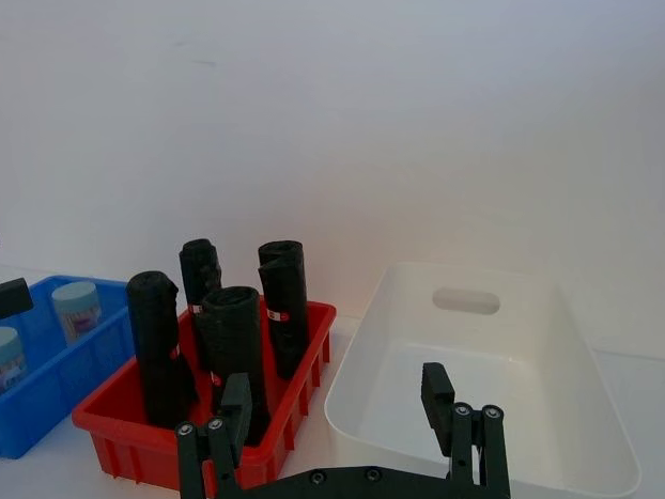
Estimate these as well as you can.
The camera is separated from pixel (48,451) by 39.4 cm.
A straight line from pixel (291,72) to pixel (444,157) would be 21.4 cm long.
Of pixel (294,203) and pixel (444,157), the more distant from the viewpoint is pixel (294,203).
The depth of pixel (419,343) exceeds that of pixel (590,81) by 10.5 cm.
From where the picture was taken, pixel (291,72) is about 51.6 cm away.
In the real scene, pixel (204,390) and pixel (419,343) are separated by 26.7 cm, point to point.
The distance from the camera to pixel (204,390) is 46.8 cm.
